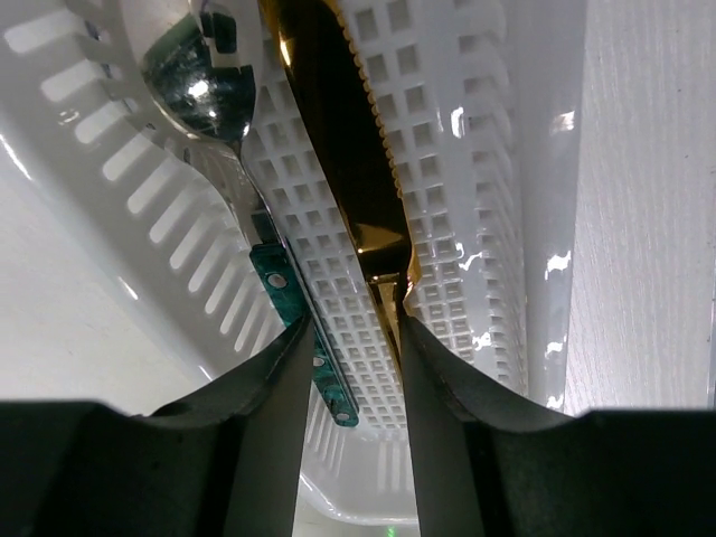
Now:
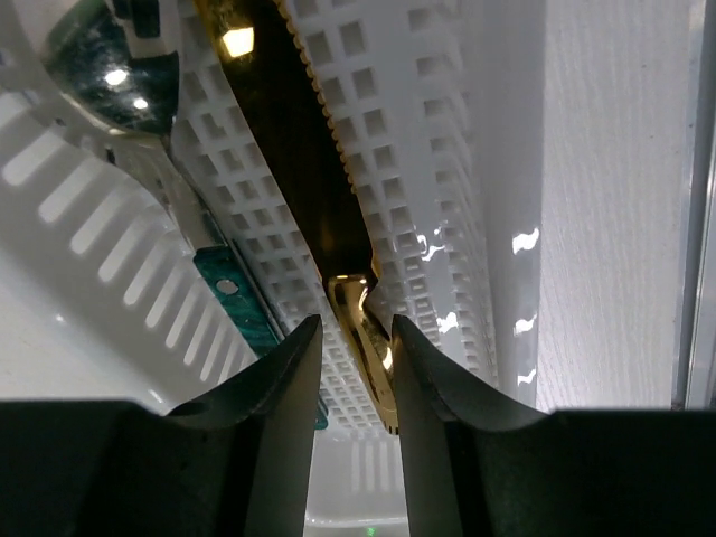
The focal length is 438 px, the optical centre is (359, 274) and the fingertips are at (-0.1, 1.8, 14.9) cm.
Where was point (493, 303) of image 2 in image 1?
[526, 310]
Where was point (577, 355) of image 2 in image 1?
[608, 369]
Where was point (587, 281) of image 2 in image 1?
[620, 294]
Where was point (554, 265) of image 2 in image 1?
[586, 277]
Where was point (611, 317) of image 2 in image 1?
[643, 332]
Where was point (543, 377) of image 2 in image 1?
[572, 389]
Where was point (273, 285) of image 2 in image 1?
[318, 283]
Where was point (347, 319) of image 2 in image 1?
[385, 319]
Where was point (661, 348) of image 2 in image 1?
[694, 366]
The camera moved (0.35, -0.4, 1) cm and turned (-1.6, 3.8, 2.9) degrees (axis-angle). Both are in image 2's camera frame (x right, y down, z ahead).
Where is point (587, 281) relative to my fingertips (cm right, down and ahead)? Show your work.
Same point in image 1: (620, 294)
Lens distortion: small
With the camera's turn undone = (620, 294) rotated by (1.6, -3.8, -2.9) degrees = (582, 269)
Shift in y = 269 - 281 = -12 px
Pixels from centre = 269 - 274 = -5 px
Depth = (focal length * move down - pixels from centre * move ahead) / shift = (438 * (-0.4) - (-5) * 1) / (-12) = (-175.2 - (-5)) / (-12) = -170.2 / (-12) = 14.2 cm
Right of the camera = (x - centre x) * depth / focal length = (587 - 359) * 14.2 / 438 = 7.4 cm
Down from the camera = (y - centre y) * depth / focal length = (281 - 274) * 14.2 / 438 = 0.2 cm
Offset = (right, down, depth) - fingertips = (7.4, 0.2, 14.2) - (-0.1, 1.8, 14.9) = (7.5, -1.6, -0.7) cm
Between the fingers? no
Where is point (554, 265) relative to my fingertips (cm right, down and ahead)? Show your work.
Same point in image 1: (586, 277)
Lens distortion: small
With the camera's turn undone = (586, 277) rotated by (1.6, -3.8, -2.9) degrees = (550, 254)
Shift in y = 254 - 265 = -11 px
Pixels from centre = 254 - 274 = -20 px
Depth = (focal length * move down - pixels from centre * move ahead) / shift = (438 * (-0.4) - (-20) * 1) / (-11) = (-175.2 - (-20)) / (-11) = -155.2 / (-11) = 14.1 cm
Right of the camera = (x - centre x) * depth / focal length = (554 - 359) * 14.1 / 438 = 6.3 cm
Down from the camera = (y - centre y) * depth / focal length = (265 - 274) * 14.1 / 438 = -0.3 cm
Offset = (right, down, depth) - fingertips = (6.3, -0.3, 14.1) - (-0.1, 1.8, 14.9) = (6.4, -2.1, -0.8) cm
Between the fingers? no
